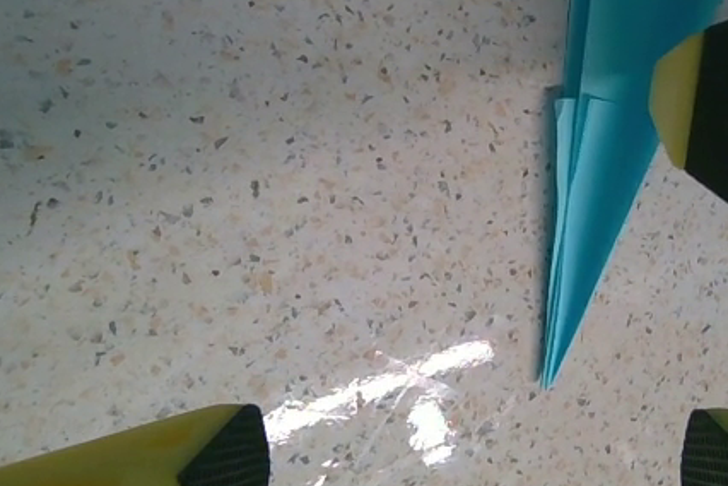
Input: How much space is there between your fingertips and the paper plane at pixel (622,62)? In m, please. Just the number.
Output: 0.167
